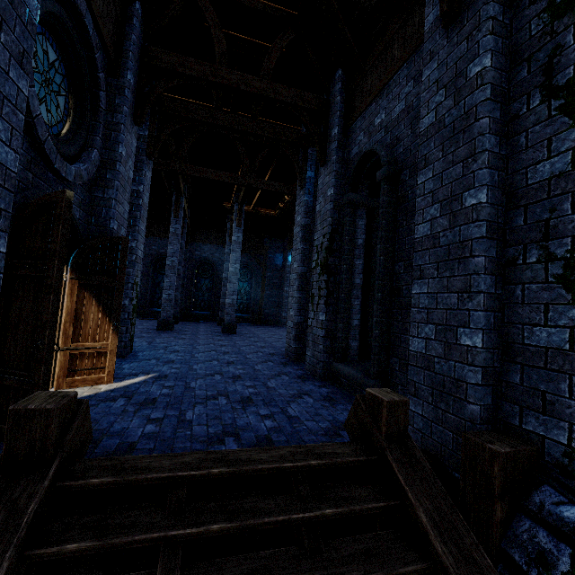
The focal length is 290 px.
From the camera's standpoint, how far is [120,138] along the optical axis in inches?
219

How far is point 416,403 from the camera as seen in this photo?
11.8 ft

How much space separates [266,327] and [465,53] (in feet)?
59.7

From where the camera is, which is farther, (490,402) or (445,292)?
(445,292)

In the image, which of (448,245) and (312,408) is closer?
(448,245)

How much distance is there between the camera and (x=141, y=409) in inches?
162

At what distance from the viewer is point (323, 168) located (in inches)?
291

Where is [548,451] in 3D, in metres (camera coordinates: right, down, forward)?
(2.24, 1.41, 2.47)

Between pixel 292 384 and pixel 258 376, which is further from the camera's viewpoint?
pixel 258 376

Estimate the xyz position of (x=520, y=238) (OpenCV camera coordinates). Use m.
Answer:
(2.31, -0.48, 2.85)

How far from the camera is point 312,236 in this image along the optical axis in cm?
861

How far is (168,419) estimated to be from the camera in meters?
3.84

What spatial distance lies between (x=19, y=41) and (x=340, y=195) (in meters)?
5.60

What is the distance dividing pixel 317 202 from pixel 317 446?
6.10 meters

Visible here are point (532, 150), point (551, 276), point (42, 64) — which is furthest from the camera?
point (42, 64)

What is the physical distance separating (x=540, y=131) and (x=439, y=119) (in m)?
1.19

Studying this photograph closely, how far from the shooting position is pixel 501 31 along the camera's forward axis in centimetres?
313

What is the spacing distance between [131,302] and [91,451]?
510 cm

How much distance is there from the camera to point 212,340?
11.5 m

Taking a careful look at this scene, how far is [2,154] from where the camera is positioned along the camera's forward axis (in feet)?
8.10

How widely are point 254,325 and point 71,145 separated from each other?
17.4 m

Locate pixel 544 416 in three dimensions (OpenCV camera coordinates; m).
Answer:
(2.25, 1.13, 2.52)

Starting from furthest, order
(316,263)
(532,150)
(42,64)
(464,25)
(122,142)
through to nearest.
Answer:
(316,263)
(122,142)
(42,64)
(464,25)
(532,150)
